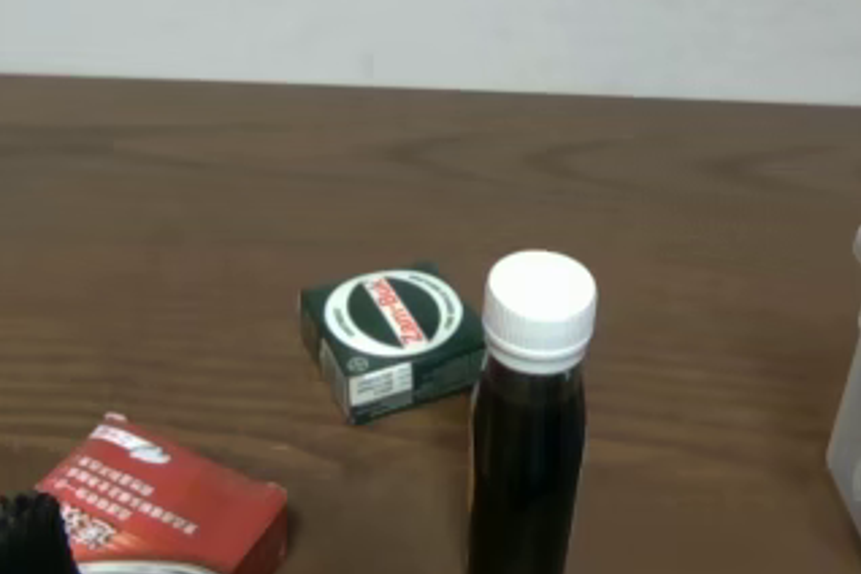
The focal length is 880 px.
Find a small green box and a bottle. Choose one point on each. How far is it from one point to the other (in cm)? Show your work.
Small green box: pixel (391, 326), depth ≈ 35.0 cm
Bottle: pixel (542, 296), depth ≈ 22.9 cm
Difference in the image plane ≈ 5.4 cm
Depth difference = 35.0 - 22.9 = 12.1 cm
Straight-line distance = sqrt(difference in the image plane^2 + depth difference^2) = sqrt(5.4^2 + 12.1^2) = 13.3 cm
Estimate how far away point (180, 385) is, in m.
0.356
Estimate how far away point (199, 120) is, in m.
0.567
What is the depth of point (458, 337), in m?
0.350
